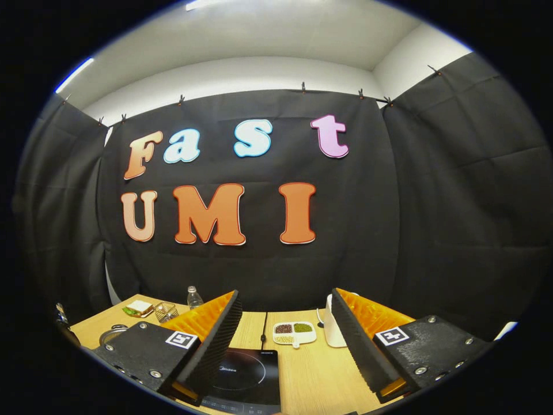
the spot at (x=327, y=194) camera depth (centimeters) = 91.5
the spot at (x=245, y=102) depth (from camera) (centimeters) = 98.6
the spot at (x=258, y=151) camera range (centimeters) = 93.9
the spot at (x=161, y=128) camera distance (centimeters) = 94.4
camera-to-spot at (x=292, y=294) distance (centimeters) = 84.9
